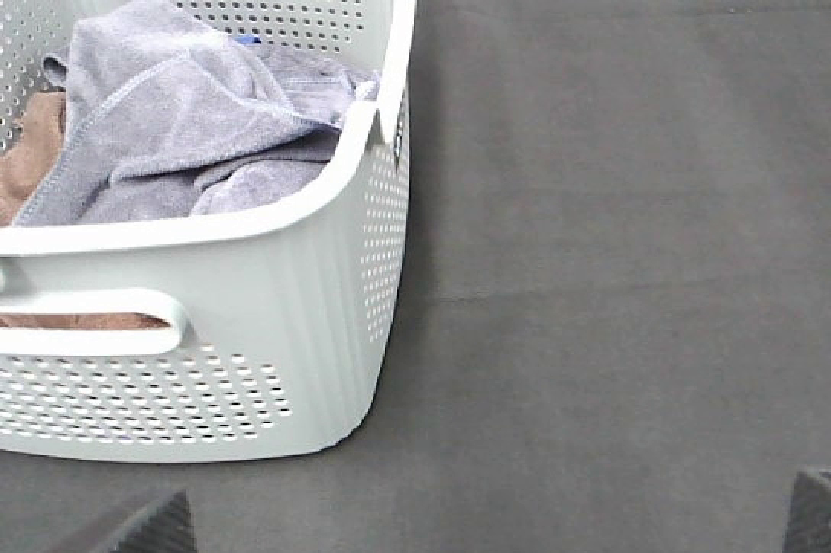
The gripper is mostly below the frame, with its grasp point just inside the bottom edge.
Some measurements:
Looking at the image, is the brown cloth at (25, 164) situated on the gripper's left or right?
left
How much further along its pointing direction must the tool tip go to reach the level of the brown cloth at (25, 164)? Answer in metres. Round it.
~0.36 m
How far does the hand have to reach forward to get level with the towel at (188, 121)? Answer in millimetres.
~361 mm
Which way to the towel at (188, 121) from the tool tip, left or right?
left
